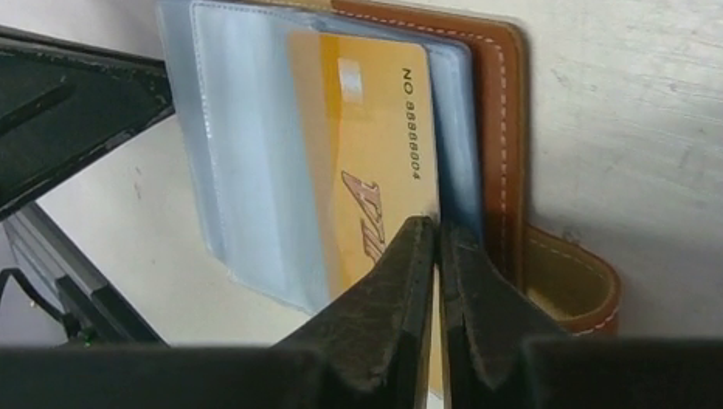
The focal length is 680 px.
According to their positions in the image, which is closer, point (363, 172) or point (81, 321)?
point (363, 172)

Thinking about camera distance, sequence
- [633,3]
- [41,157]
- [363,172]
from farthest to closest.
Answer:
[41,157]
[363,172]
[633,3]

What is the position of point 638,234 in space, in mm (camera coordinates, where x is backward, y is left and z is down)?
(-119, -51, 6)

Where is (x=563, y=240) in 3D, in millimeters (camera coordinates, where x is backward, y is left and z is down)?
(-134, -41, 7)

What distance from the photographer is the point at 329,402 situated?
0.038 meters

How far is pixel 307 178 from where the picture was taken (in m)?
0.191

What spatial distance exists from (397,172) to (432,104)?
2.3cm

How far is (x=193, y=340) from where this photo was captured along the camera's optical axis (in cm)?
37.4

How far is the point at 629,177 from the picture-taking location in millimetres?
116

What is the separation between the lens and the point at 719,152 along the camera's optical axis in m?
0.100

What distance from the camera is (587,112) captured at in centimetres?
11.8

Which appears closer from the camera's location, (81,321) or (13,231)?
(81,321)

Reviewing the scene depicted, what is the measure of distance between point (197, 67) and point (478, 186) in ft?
0.381

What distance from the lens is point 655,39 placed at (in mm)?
102

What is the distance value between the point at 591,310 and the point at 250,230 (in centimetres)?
12.9

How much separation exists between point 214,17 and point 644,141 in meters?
0.135

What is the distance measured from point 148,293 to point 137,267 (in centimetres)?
1.7

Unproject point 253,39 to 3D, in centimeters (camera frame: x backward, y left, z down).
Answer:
(-18.8, 2.9, -4.6)

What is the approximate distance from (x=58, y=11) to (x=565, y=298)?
314 millimetres

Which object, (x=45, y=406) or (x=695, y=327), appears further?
(x=695, y=327)

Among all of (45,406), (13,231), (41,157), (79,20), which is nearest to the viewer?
(45,406)

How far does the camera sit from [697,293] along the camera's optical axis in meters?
0.113

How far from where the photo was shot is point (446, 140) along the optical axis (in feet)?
0.458
